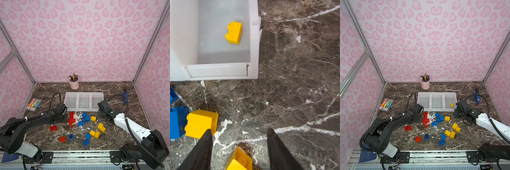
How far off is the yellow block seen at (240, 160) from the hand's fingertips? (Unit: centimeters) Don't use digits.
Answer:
Ten centimetres
